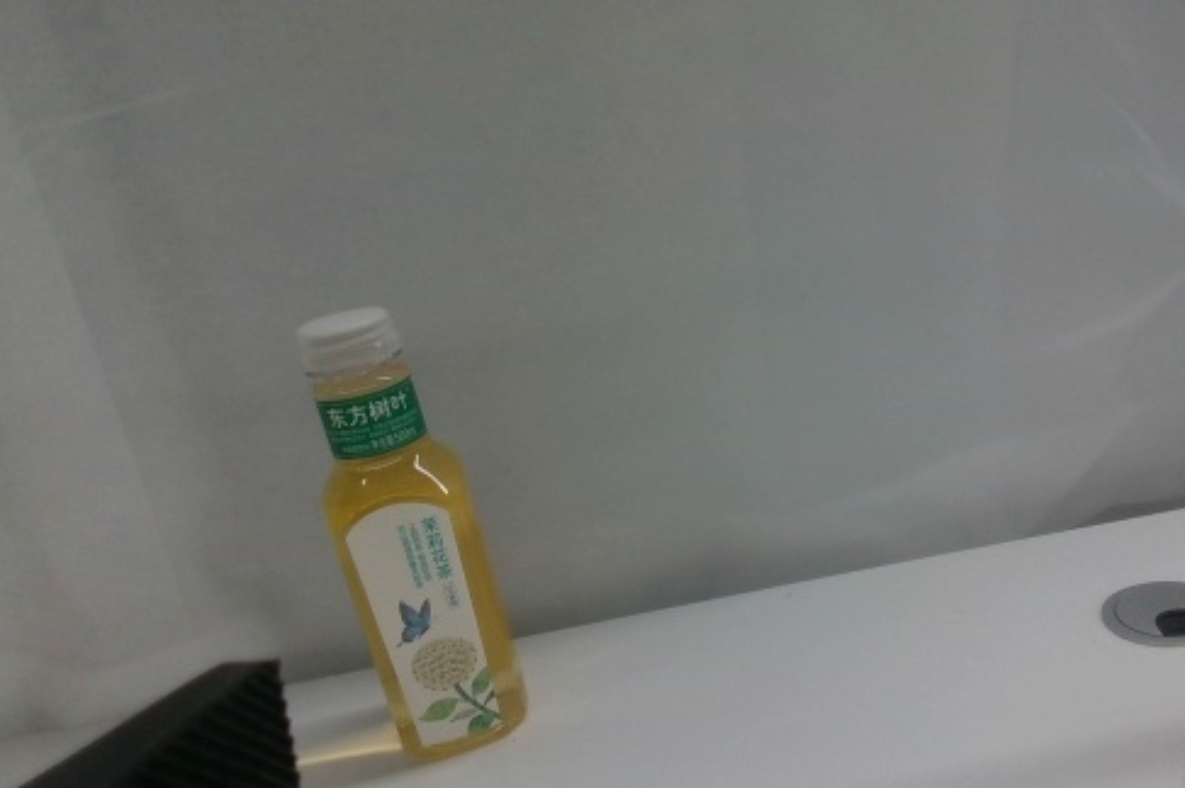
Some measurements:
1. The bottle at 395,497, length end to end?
About 212 millimeters.
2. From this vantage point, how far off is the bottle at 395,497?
About 482 millimeters.
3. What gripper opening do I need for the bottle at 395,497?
About 62 millimeters.
